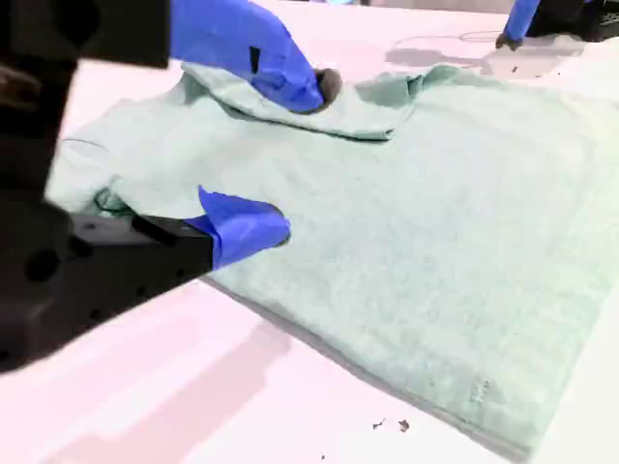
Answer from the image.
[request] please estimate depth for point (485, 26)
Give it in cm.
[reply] Maybe 31.2 centimeters.
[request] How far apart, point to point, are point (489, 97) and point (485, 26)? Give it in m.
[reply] Estimated: 0.132 meters.
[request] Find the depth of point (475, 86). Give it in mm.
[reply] 228 millimeters.
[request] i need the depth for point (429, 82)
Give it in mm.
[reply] I'd say 235 millimeters.
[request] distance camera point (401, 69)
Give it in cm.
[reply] 26.6 centimeters from the camera.
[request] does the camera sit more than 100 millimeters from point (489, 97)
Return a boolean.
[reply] True
